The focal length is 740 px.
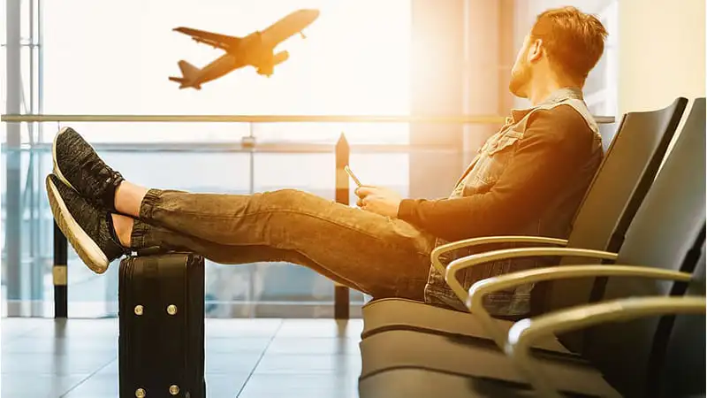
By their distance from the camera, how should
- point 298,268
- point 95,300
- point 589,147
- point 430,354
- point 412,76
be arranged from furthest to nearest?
point 412,76
point 298,268
point 95,300
point 589,147
point 430,354

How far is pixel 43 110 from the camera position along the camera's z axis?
18.0 ft

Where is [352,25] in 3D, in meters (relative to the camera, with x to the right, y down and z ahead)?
(-0.01, -1.35, 5.74)

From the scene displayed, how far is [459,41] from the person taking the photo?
575cm

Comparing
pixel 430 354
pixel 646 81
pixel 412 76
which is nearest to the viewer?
pixel 430 354

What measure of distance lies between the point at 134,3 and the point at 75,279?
3.06 m

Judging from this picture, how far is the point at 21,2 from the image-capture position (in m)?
5.58

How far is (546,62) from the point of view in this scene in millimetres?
1972

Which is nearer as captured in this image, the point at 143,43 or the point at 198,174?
the point at 198,174

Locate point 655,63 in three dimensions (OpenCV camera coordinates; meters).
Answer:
(0.91, -0.41, 2.22)

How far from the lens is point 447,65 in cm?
576

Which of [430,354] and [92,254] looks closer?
[430,354]

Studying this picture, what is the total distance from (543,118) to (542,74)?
300 millimetres

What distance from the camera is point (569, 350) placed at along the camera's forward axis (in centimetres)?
141

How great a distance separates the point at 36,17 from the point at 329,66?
2251mm

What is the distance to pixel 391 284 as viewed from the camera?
1856mm

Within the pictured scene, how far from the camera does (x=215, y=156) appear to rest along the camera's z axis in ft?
12.9

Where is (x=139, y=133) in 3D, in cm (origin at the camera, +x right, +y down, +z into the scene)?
(-131, -40, 451)

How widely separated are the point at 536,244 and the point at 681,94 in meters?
0.59

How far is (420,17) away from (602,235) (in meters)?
4.45

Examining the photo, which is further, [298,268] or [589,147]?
[298,268]

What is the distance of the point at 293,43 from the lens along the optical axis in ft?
17.9

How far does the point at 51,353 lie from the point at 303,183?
1508 millimetres
